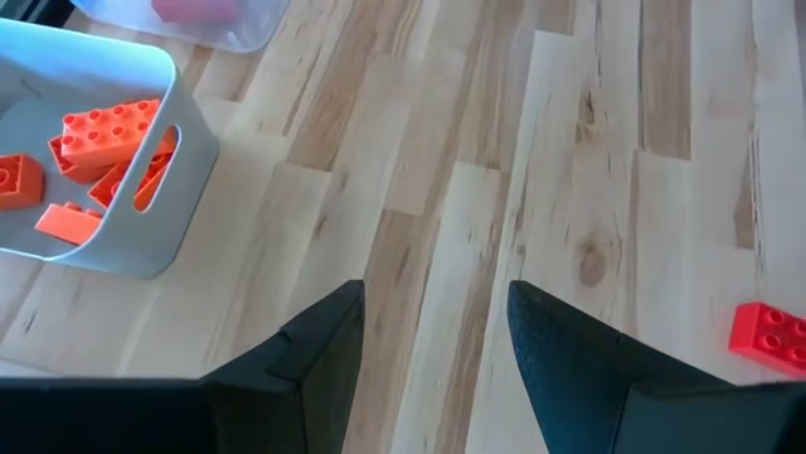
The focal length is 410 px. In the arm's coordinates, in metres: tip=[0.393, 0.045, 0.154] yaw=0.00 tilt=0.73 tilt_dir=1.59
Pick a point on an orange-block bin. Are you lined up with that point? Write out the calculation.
Orange-block bin: at (20, 169)
Going straight down, the gripper lands at: (428, 355)
Offset right in the picture ≈ -0.282 m
Offset up in the picture ≈ 0.122 m
Picture right, in the arm's axes = (cos(yaw), sin(yaw)) = (cos(0.00), sin(0.00)) = (1.000, 0.000)
Picture up, in the arm's axes = (-sin(yaw), cos(yaw)) = (0.000, 1.000)
Move = offset right * picture right + offset up * picture up = -0.282 * (1.000, 0.000) + 0.122 * (0.000, 1.000) = (-0.282, 0.122) m
Target = tip + move = (0.393, 0.045) + (-0.282, 0.122) = (0.111, 0.167) m
Length of the move = sqrt((-0.282)^2 + 0.122^2) = 0.307 m
Lined up (within 0.02 m)? 0.307 >= 0.02, so no
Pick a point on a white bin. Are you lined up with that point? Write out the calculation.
White bin: at (71, 71)
Going straight down, the gripper lands at: (428, 355)
Offset right in the picture ≈ -0.253 m
Offset up in the picture ≈ 0.191 m
Picture right, in the arm's axes = (cos(yaw), sin(yaw)) = (cos(0.00), sin(0.00)) = (1.000, 0.000)
Picture up, in the arm's axes = (-sin(yaw), cos(yaw)) = (0.000, 1.000)
Move = offset right * picture right + offset up * picture up = -0.253 * (1.000, 0.000) + 0.191 * (0.000, 1.000) = (-0.253, 0.191) m
Target = tip + move = (0.393, 0.045) + (-0.253, 0.191) = (0.140, 0.236) m
Length of the move = sqrt((-0.253)^2 + 0.191^2) = 0.317 m
Lined up (within 0.02 m)? 0.317 >= 0.02, so no
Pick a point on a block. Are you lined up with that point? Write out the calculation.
Block: at (768, 334)
Going straight down, the gripper lands at: (428, 355)
Offset right in the picture ≈ 0.206 m
Offset up in the picture ≈ 0.008 m
Picture right, in the arm's axes = (cos(yaw), sin(yaw)) = (cos(0.00), sin(0.00)) = (1.000, 0.000)
Picture up, in the arm's axes = (-sin(yaw), cos(yaw)) = (0.000, 1.000)
Move = offset right * picture right + offset up * picture up = 0.206 * (1.000, 0.000) + 0.008 * (0.000, 1.000) = (0.206, 0.008) m
Target = tip + move = (0.393, 0.045) + (0.206, 0.008) = (0.599, 0.053) m
Length of the move = sqrt(0.206^2 + 0.008^2) = 0.206 m
Lined up (within 0.02 m)? 0.206 >= 0.02, so no
